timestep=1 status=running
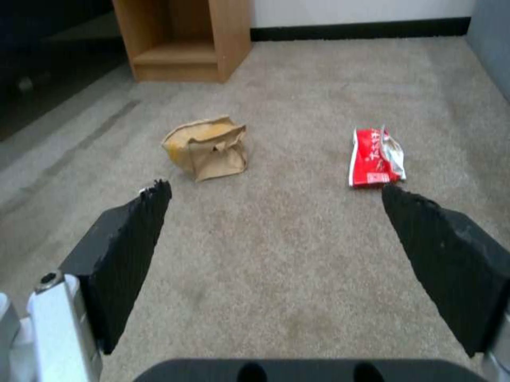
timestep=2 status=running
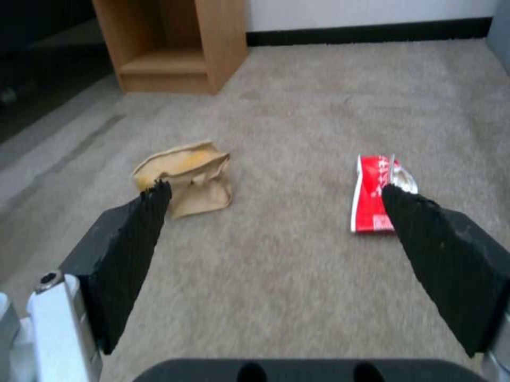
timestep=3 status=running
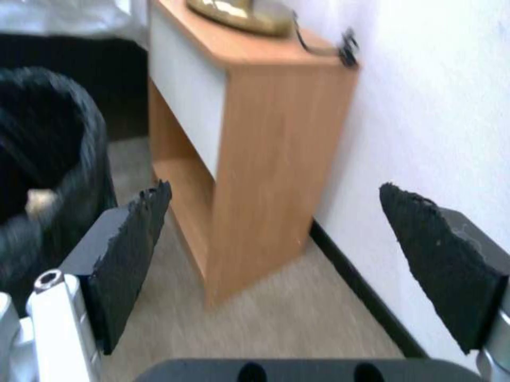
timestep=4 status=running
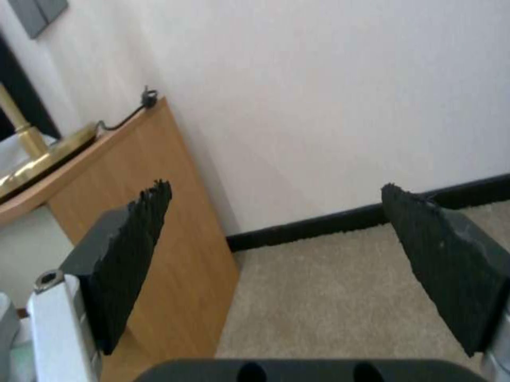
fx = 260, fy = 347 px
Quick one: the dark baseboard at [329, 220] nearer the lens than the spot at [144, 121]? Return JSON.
{"estimate": false}
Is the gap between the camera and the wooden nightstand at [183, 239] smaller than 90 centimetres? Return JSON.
{"estimate": true}
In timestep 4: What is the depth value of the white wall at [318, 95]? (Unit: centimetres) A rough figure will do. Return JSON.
{"estimate_cm": 57}
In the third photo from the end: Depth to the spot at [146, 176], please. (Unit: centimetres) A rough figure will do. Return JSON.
{"estimate_cm": 46}
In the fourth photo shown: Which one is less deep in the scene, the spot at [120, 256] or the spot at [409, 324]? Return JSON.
{"estimate": "spot at [120, 256]"}
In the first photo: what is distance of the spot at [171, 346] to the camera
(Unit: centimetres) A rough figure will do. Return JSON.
{"estimate_cm": 35}
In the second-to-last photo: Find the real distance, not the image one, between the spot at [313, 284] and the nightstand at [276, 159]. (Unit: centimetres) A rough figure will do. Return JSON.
{"estimate_cm": 35}
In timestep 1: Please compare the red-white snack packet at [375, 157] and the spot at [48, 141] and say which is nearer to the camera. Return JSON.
{"estimate": "red-white snack packet at [375, 157]"}
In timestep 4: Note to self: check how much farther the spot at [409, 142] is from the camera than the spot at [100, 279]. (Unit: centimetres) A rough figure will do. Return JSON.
{"estimate_cm": 50}
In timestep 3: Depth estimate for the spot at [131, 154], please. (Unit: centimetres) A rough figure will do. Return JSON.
{"estimate_cm": 90}
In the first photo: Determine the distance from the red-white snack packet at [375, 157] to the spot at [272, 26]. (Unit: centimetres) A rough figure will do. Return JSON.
{"estimate_cm": 84}
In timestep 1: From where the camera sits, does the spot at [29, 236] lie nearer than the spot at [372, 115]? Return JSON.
{"estimate": true}
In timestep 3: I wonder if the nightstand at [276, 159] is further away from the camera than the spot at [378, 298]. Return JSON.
{"estimate": false}
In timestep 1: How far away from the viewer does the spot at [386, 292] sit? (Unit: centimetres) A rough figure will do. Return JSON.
{"estimate_cm": 36}
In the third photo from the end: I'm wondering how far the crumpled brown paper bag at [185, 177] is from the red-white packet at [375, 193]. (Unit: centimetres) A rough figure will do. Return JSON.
{"estimate_cm": 33}
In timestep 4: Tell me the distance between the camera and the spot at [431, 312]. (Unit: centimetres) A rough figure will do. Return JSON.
{"estimate_cm": 50}
